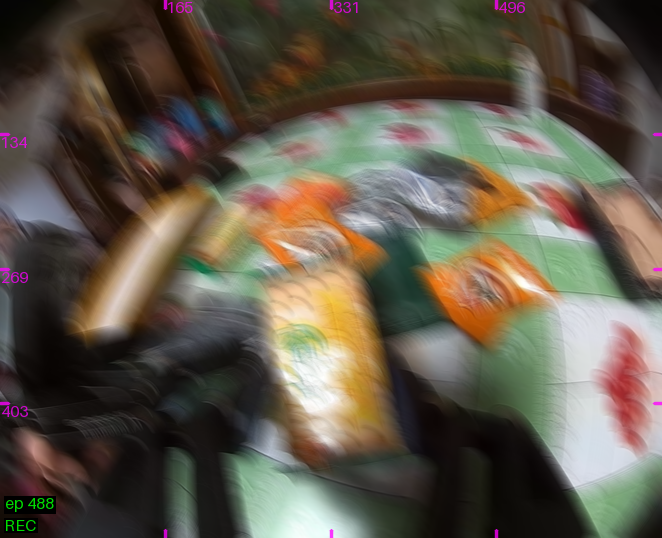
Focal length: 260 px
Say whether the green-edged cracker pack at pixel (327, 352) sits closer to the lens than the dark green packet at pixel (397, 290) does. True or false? True
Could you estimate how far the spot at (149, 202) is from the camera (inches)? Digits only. 74.3
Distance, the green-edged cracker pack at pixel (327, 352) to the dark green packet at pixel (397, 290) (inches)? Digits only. 3.3
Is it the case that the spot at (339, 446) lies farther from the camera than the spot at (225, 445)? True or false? True
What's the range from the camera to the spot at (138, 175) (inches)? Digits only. 64.4
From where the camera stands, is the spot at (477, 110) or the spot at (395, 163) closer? spot at (395, 163)
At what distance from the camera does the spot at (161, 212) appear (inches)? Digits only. 15.1
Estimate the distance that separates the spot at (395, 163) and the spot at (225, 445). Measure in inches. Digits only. 13.4
